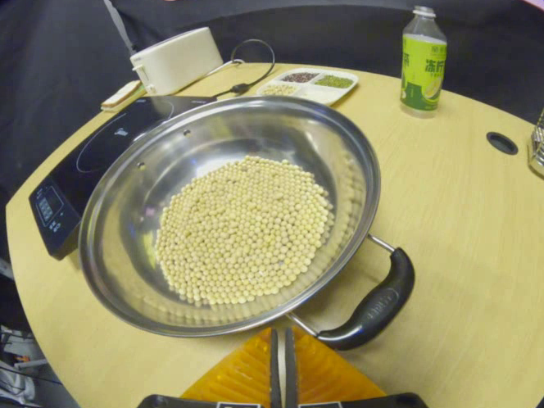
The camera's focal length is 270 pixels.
**Measure the green bottle located at (423, 64) to the spot at (441, 247), straight line. In centimetres, please.**
27.7 cm

**Give the depth of the green bottle located at (423, 64) relative to the camera. In centimetres, please.**
26.8 cm

**Quick one: depth of the spot at (441, 247) (centimetres)?**
20.7 cm

**What distance separates the spot at (201, 319) from the camera (centimetres)?**
16.7 cm

**How far off is the spot at (498, 301) from whoever took this picture (centimetres)?**
15.3 cm

**What is the distance between the camera and the spot at (119, 281) (centimetres)?**
18.8 cm

**How far from the camera would you say the spot at (375, 401) is (centimetres)?**
5.7 cm

